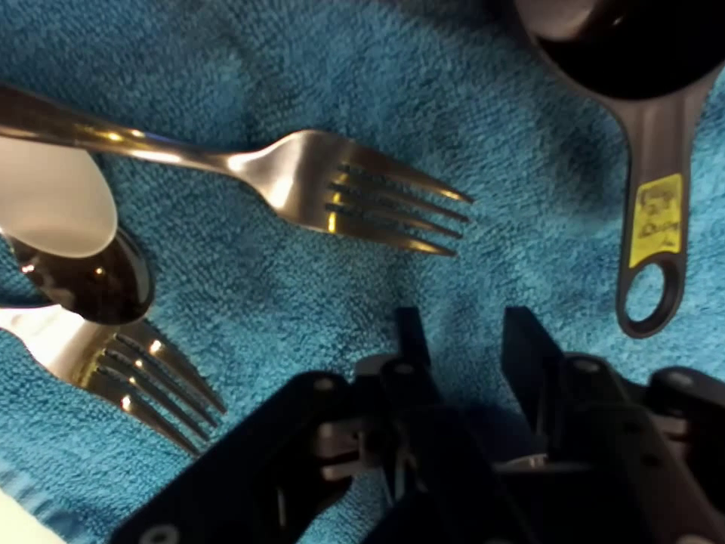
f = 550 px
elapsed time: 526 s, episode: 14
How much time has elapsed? The elapsed time is 526 s.
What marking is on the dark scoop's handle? It has a yellow label with dark writing on it.
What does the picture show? A black gripper is above a blue towel with forks, spoon-like utensils and a dark scoop lying on it.
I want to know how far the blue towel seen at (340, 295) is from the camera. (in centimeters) 17.9
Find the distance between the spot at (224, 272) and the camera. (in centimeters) 17.1
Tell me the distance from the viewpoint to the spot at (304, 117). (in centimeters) 16.1
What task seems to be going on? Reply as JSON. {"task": "picking up or sorting kitchen utensils"}
